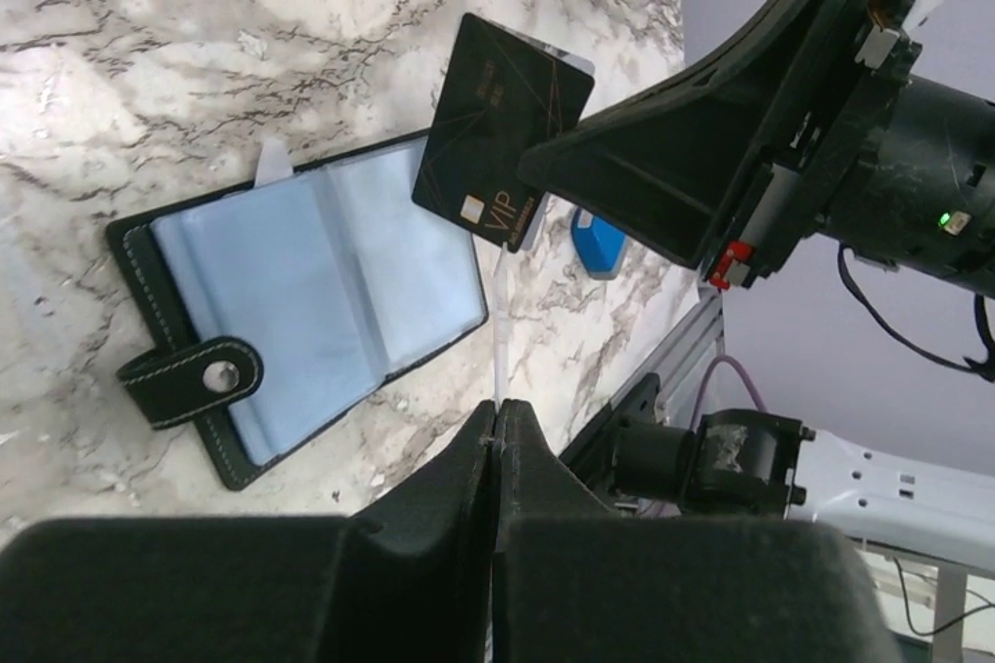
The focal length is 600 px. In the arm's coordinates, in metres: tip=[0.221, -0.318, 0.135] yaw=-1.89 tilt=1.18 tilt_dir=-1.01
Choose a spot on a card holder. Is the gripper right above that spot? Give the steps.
Card holder: pixel (195, 380)
Spot straight below the gripper: (217, 374)
Offset right in the image ~ -0.022 m
Offset up in the image ~ 0.004 m
Image right, in the arm's axes = (cos(yaw), sin(yaw)) = (cos(-1.89), sin(-1.89)) = (-0.314, -0.949)
Image up, in the arm's axes = (-sin(yaw), cos(yaw)) = (0.949, -0.314)
Move = offset right * image right + offset up * image up = -0.022 * (-0.314, -0.949) + 0.004 * (0.949, -0.314) = (0.011, 0.020) m
Goal = tip + move = (0.221, -0.318) + (0.011, 0.020) = (0.232, -0.298) m
Distance to move = sqrt(0.011**2 + 0.020**2) = 0.023 m
Lined up (within 0.02 m)? 0.023 >= 0.02, so no
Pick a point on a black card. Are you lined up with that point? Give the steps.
Black card: pixel (513, 97)
Spot straight below the gripper: (217, 374)
Offset right in the image ~ 0.073 m
Offset up in the image ~ 0.103 m
Image right, in the arm's axes = (cos(yaw), sin(yaw)) = (cos(-1.89), sin(-1.89)) = (-0.314, -0.949)
Image up, in the arm's axes = (-sin(yaw), cos(yaw)) = (0.949, -0.314)
Move = offset right * image right + offset up * image up = 0.073 * (-0.314, -0.949) + 0.103 * (0.949, -0.314) = (0.075, -0.102) m
Goal = tip + move = (0.221, -0.318) + (0.075, -0.102) = (0.296, -0.420) m
Distance to move = sqrt(0.075**2 + (-0.102)**2) = 0.127 m
Lined up (within 0.02 m)? 0.127 >= 0.02, so no
